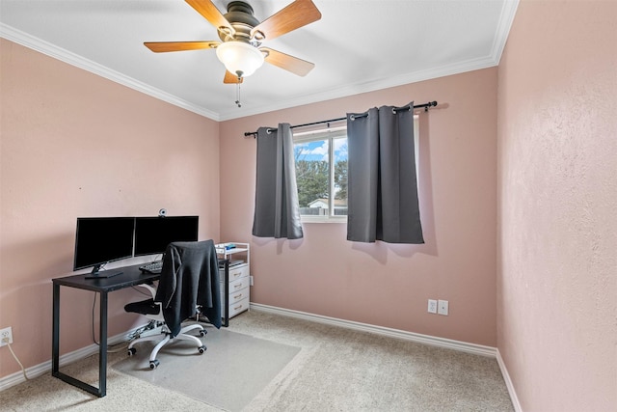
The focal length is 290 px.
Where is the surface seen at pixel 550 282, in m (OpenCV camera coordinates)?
(1.00, 0.32, 1.18)

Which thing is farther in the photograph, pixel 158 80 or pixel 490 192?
pixel 158 80

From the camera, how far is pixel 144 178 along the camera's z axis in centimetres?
290

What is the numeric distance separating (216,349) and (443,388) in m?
1.80

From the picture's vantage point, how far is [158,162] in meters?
3.04

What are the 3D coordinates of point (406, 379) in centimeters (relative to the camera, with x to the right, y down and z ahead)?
(70, 124, 204)

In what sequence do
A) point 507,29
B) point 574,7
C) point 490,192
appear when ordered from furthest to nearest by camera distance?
1. point 490,192
2. point 507,29
3. point 574,7

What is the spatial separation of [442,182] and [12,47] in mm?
3422

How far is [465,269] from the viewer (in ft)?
7.97

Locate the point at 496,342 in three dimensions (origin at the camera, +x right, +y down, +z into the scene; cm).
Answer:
(153, 111, 233)

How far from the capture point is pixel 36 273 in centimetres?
212

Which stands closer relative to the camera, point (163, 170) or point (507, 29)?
point (507, 29)

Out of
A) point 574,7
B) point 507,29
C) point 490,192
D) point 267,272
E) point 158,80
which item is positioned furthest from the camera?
point 267,272

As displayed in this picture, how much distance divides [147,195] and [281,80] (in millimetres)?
1786

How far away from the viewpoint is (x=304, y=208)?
3.28 meters

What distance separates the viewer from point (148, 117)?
2.94 m

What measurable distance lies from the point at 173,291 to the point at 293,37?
2063 millimetres

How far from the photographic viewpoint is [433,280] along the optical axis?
255cm

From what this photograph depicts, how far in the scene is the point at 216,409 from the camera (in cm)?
175

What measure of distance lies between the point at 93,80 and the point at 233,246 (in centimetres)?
203

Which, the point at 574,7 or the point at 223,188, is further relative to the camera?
the point at 223,188

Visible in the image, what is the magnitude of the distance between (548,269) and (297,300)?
8.03 feet

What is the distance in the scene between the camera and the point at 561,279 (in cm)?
108
